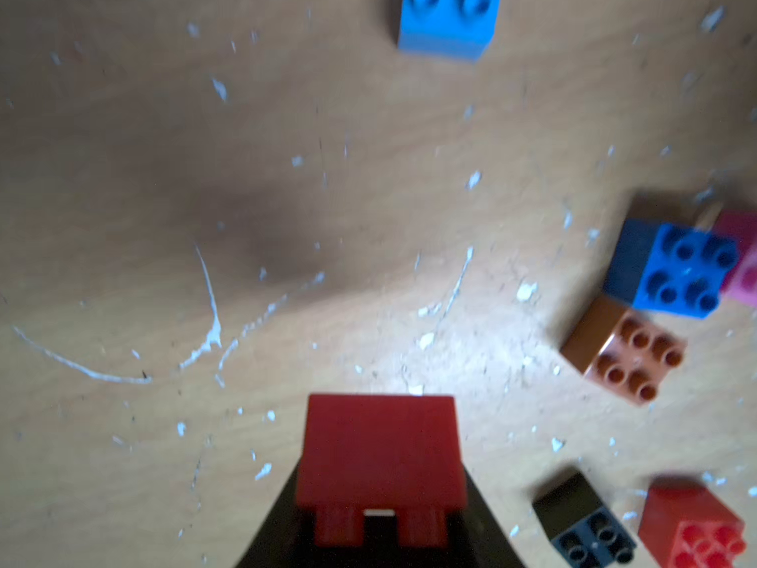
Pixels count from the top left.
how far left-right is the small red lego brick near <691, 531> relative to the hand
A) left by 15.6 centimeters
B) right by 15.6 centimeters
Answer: B)
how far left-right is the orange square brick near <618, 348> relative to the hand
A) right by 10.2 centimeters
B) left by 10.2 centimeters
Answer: A)
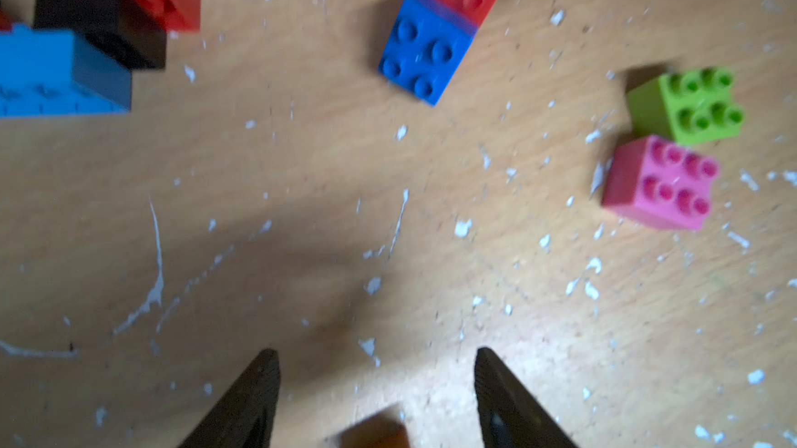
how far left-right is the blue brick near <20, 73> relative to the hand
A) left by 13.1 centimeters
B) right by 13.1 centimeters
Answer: A)
